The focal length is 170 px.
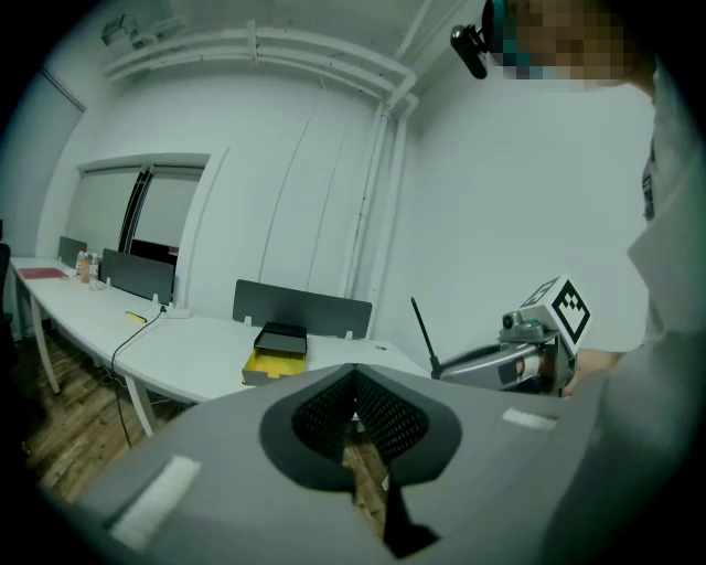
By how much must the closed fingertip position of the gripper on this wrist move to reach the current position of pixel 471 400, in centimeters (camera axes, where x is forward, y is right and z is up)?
(-6.2, 3.7, 0.8)

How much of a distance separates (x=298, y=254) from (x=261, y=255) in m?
0.229

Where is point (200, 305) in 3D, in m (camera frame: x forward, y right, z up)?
(0.834, -0.974, -0.151)

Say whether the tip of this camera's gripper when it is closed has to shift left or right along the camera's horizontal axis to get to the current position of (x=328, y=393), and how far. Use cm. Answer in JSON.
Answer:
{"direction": "left", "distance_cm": 2.0}

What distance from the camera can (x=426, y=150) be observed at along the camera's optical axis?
1.217 meters

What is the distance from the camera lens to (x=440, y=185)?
3.333ft

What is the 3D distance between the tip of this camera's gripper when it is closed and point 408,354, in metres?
1.017

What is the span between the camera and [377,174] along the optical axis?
1.167 metres

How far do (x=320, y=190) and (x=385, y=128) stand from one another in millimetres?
849

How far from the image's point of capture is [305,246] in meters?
1.036

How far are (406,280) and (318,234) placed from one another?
698mm

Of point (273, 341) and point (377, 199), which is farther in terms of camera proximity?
point (377, 199)

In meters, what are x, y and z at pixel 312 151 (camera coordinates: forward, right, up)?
(1.004, -0.293, 0.936)

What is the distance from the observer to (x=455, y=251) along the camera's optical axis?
2.767 feet

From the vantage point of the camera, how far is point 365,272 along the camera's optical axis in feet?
3.808

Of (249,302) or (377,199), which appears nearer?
(249,302)

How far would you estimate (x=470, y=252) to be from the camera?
0.751 meters

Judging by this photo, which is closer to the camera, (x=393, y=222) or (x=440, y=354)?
(x=440, y=354)

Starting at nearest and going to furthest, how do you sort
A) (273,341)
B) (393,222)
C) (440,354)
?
1. (273,341)
2. (440,354)
3. (393,222)

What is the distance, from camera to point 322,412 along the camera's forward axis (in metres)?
0.065

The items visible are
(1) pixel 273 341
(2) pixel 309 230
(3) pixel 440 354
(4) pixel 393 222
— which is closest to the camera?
(1) pixel 273 341

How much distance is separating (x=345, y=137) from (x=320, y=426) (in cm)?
157.0

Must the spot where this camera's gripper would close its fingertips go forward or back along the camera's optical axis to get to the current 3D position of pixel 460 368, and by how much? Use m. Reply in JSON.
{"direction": "forward", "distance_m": 0.025}

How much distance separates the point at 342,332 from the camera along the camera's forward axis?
1012 mm

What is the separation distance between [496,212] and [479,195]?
16.7 centimetres

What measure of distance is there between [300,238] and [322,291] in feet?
1.227

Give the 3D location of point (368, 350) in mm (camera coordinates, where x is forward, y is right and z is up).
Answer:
(923, 90, -401)
